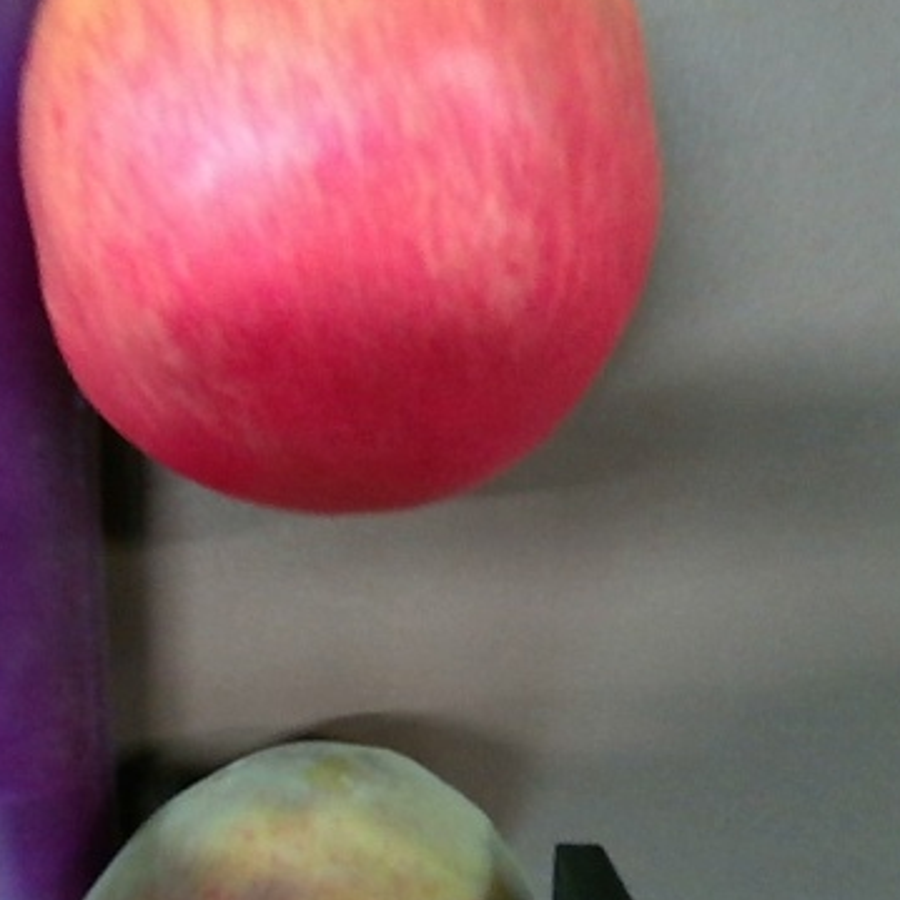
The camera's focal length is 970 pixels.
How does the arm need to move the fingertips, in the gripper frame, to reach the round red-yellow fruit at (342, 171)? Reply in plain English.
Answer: 0.4 inches to the right, 3.9 inches up and 2.5 inches back to reach the round red-yellow fruit at (342, 171).
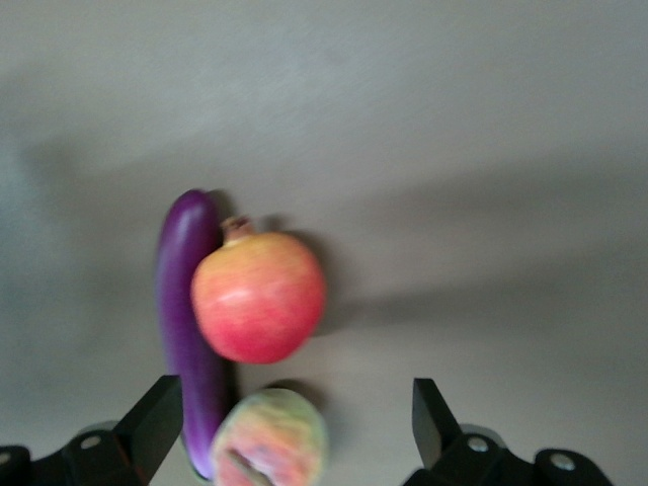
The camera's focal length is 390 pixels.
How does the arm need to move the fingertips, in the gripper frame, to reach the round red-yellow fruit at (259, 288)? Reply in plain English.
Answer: 0.9 inches to the left, 1.3 inches up and 1.7 inches forward to reach the round red-yellow fruit at (259, 288).
